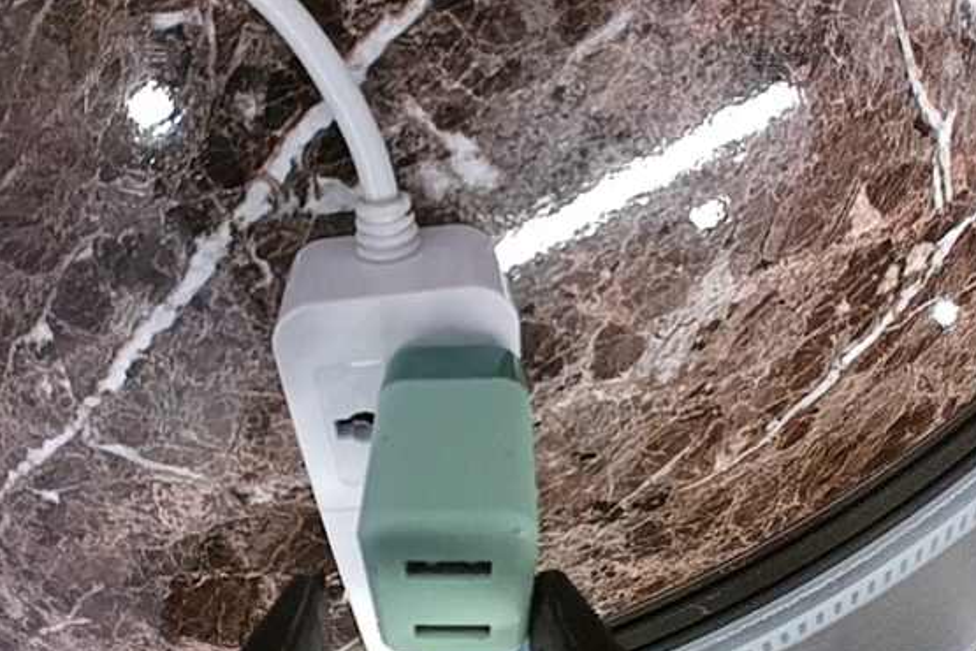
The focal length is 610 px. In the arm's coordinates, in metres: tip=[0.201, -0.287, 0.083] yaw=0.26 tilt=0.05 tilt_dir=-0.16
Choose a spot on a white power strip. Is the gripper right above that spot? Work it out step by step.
White power strip: at (352, 312)
Going straight down, the gripper lands at: (436, 600)
Gap right in the image: about -0.012 m
Gap up in the image: about 0.035 m
Image right, in the arm's axes = (cos(yaw), sin(yaw)) = (cos(0.26), sin(0.26)) = (0.966, 0.257)
Image up, in the arm's axes = (-sin(yaw), cos(yaw)) = (-0.257, 0.966)
Move = gap right * image right + gap up * image up = -0.012 * (0.966, 0.257) + 0.035 * (-0.257, 0.966) = (-0.021, 0.031) m
Goal = tip + move = (0.201, -0.287) + (-0.021, 0.031) = (0.180, -0.256) m
Length of the move = sqrt((-0.021)^2 + 0.031^2) = 0.037 m
Lined up (within 0.02 m)? 0.037 >= 0.02, so no
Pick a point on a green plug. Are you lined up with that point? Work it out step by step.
Green plug: at (449, 502)
Going straight down, the gripper lands at: (436, 600)
Gap right in the image: about 0.002 m
Gap up in the image: about 0.026 m
Image right, in the arm's axes = (cos(yaw), sin(yaw)) = (cos(0.26), sin(0.26)) = (0.966, 0.257)
Image up, in the arm's axes = (-sin(yaw), cos(yaw)) = (-0.257, 0.966)
Move = gap right * image right + gap up * image up = 0.002 * (0.966, 0.257) + 0.026 * (-0.257, 0.966) = (-0.005, 0.026) m
Goal = tip + move = (0.201, -0.287) + (-0.005, 0.026) = (0.196, -0.261) m
Length of the move = sqrt((-0.005)^2 + 0.026^2) = 0.026 m
Lined up (within 0.02 m)? 0.026 >= 0.02, so no
